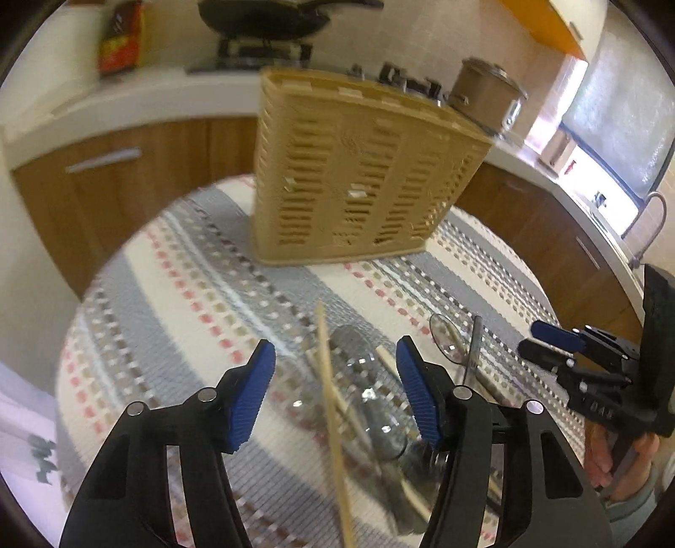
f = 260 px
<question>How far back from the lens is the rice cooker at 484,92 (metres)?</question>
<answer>0.602</answer>
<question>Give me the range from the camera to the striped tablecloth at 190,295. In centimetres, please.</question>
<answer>17.8</answer>
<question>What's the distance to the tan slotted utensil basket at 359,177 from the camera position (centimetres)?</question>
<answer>16.4</answer>
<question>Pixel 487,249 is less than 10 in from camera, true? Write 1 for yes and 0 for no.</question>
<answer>0</answer>
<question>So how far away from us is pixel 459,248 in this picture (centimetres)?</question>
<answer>30.1</answer>
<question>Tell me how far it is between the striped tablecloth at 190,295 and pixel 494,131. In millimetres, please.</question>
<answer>992</answer>
